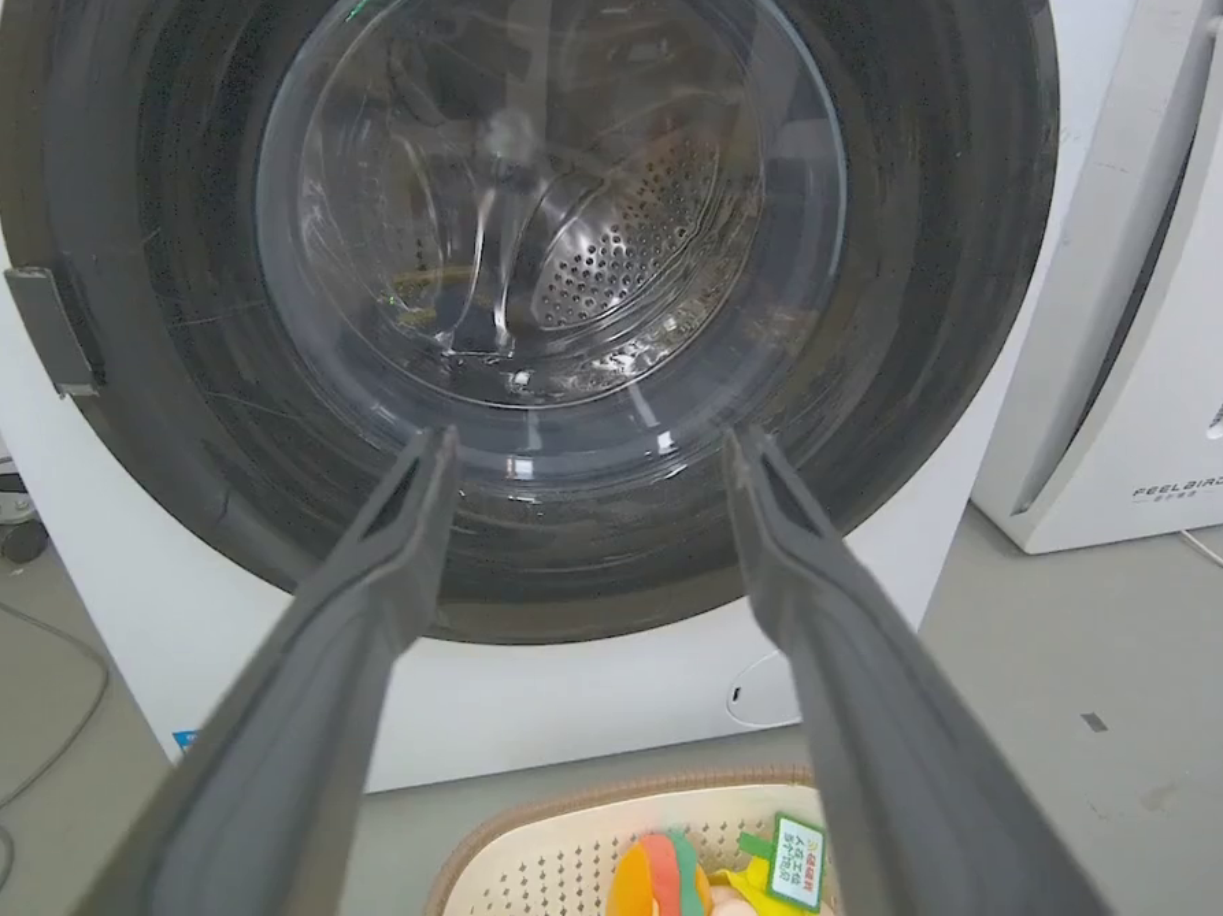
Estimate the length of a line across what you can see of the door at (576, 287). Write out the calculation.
Actual size: about 48.9 cm
Edges: (11, 287), (1026, 287)
Size in the image = 1026 - 11 = 1015 px
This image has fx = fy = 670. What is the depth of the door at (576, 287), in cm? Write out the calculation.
Depth = focal length * actual size / size in the image = 670 * 48.9 / 1015 = 32.3 cm
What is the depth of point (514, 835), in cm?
41.8
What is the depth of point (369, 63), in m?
0.318
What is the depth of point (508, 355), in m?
0.426
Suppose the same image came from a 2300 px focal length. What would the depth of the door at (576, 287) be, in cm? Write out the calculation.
Depth = focal length * actual size / size in the image = 2300 * 48.9 / 1015 = 110.8 cm
